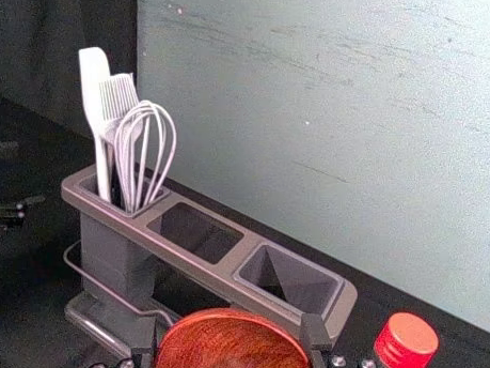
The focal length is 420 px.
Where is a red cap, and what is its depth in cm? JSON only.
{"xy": [406, 346], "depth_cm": 23.9}
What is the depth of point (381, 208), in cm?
80.0
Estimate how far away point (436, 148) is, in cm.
70.7
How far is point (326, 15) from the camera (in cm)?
71.7
